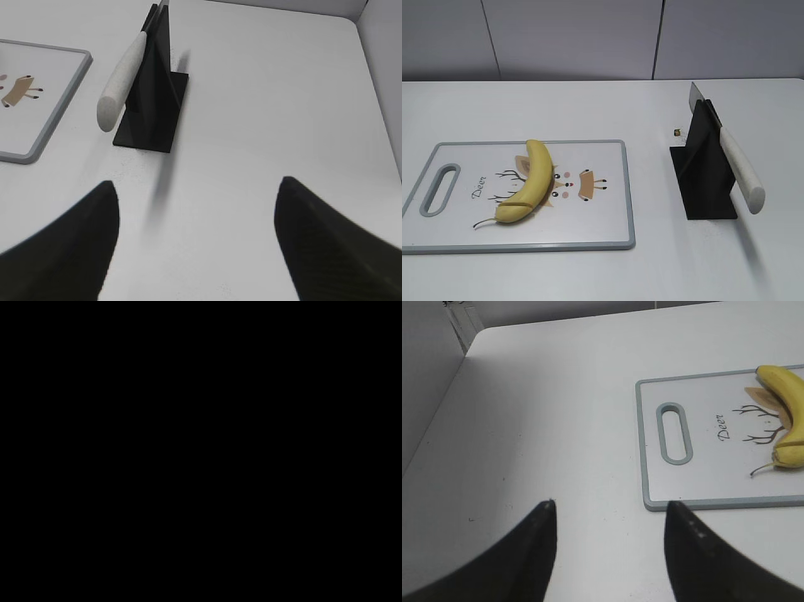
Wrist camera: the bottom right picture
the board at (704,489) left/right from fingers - right: 113 mm
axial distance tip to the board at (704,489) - 215 mm
